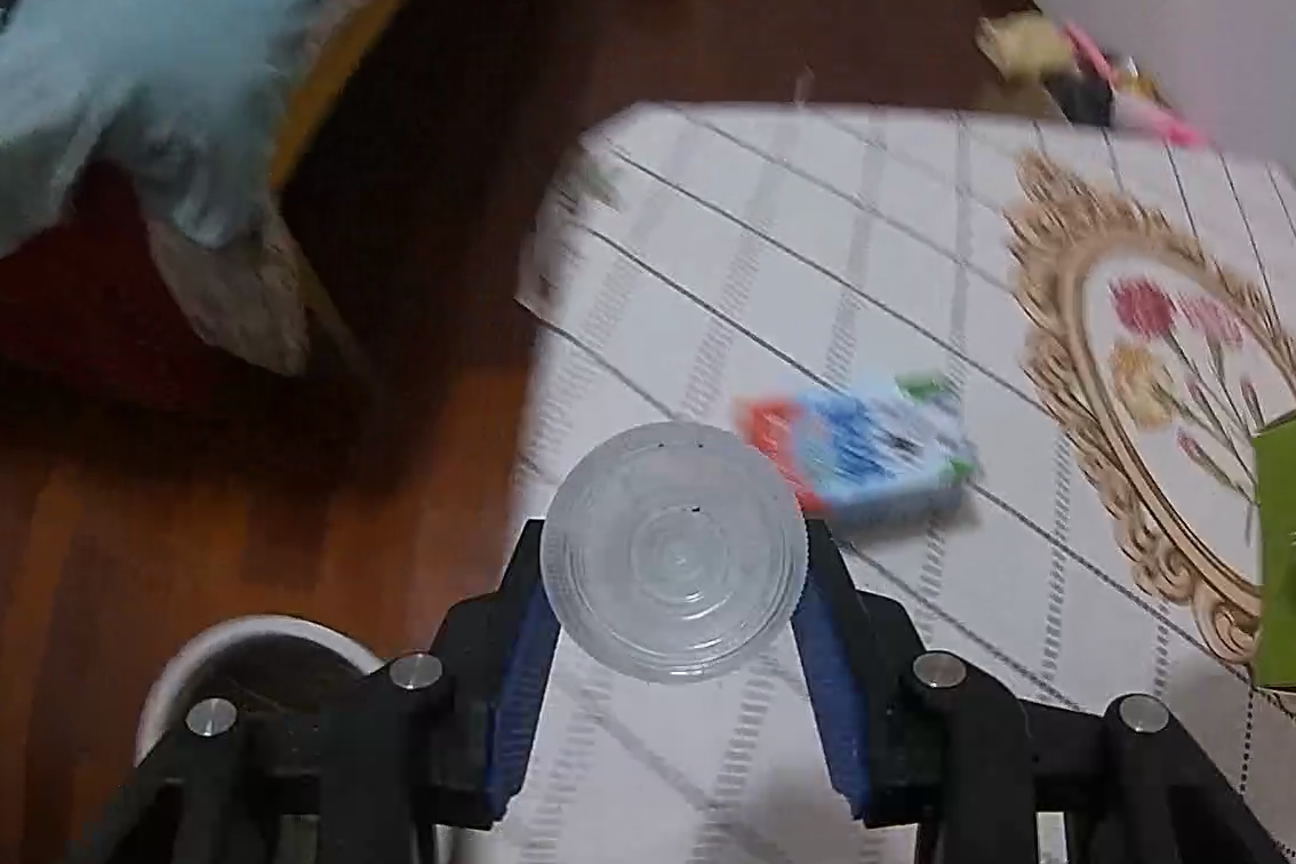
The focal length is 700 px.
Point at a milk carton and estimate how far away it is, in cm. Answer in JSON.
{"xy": [856, 453], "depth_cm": 25.6}
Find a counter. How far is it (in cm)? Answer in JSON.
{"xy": [782, 836], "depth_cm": 20.2}
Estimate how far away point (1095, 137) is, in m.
0.417
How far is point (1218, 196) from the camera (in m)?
0.383
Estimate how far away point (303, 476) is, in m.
0.770
